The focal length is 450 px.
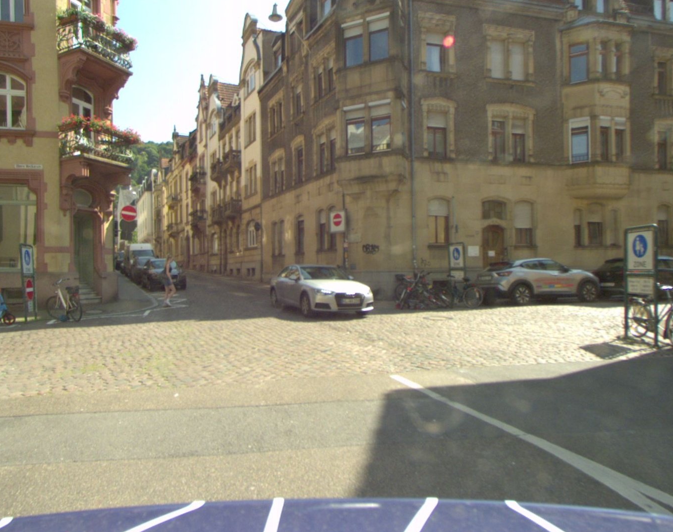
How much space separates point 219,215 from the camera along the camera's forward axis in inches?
1327

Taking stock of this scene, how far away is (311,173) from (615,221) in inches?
536

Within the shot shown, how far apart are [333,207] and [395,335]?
1083 centimetres

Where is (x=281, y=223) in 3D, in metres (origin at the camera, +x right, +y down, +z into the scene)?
(-3.25, -2.37, 25.09)

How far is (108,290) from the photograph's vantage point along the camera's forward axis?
49.8ft

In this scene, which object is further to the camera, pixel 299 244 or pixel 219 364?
pixel 299 244

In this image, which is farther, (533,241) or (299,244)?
(299,244)

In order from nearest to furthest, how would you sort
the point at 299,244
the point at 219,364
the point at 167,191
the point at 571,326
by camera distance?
the point at 219,364
the point at 571,326
the point at 299,244
the point at 167,191

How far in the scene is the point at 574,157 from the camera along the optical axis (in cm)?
2450

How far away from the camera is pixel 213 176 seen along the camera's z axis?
1386 inches

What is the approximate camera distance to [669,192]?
22693 millimetres

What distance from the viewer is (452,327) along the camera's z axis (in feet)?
37.6

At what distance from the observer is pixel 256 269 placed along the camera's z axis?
2890 centimetres

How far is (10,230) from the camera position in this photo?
59.1 feet

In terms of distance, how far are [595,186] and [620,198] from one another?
1533mm

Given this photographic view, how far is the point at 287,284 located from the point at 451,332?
196 inches

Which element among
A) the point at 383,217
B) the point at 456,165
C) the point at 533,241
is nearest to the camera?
the point at 383,217

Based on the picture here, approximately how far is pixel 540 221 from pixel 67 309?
18.1 metres

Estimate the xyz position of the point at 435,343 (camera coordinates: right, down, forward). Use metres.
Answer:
(1.87, 1.53, 9.29)

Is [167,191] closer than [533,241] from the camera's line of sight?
No

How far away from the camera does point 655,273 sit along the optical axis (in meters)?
8.69

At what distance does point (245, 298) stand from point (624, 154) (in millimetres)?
17084

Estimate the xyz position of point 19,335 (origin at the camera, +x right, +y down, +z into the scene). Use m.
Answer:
(-7.71, 1.67, 10.03)
